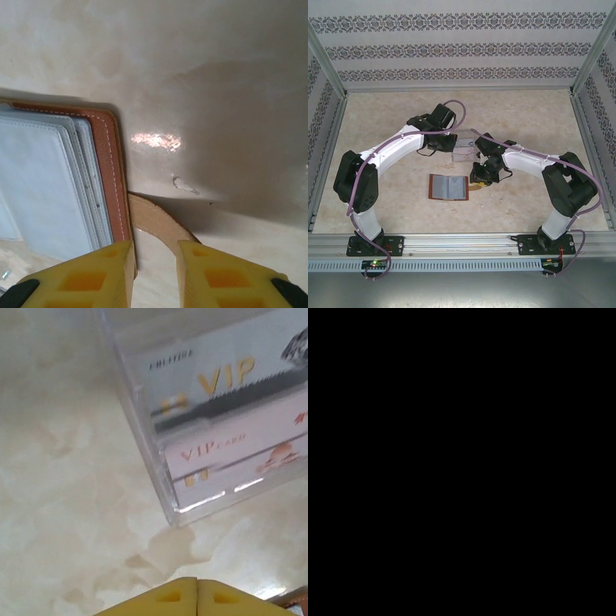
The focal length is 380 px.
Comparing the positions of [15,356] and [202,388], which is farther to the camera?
[15,356]

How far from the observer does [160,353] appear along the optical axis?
0.467 feet

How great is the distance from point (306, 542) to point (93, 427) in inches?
5.40

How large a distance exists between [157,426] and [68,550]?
85 mm

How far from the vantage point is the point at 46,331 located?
193 mm

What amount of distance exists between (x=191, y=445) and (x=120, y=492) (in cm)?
5.9

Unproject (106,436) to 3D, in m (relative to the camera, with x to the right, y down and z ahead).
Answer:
(-0.024, -0.013, 0.199)

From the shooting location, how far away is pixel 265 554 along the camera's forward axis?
210 millimetres

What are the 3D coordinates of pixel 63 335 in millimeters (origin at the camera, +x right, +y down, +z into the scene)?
(-45, -63, 194)

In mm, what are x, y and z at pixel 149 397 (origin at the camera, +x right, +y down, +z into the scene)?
(-1, -26, 155)

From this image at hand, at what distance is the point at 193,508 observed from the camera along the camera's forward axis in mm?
203

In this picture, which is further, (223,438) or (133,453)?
(133,453)

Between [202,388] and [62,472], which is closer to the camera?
[202,388]

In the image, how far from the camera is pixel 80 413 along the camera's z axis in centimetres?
19.7

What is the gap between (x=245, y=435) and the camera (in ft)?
0.546

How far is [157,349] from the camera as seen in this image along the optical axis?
14.1cm

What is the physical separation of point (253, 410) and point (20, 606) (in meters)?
0.153

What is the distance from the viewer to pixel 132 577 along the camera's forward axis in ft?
0.672

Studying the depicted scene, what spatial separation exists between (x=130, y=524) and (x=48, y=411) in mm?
72

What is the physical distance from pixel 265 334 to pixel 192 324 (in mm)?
57

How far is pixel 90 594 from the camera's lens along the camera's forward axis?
20.4 centimetres
